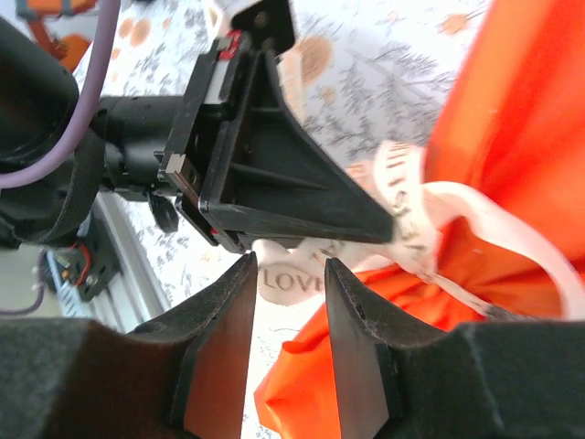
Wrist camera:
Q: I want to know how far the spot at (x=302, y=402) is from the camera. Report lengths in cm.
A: ~19.9 cm
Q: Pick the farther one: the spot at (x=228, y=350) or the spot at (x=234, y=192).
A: the spot at (x=234, y=192)
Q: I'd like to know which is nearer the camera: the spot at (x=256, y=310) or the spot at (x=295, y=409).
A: the spot at (x=295, y=409)
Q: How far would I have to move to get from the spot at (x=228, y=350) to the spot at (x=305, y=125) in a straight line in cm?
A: ~24.6 cm
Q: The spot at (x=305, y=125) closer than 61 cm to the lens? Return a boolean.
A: true
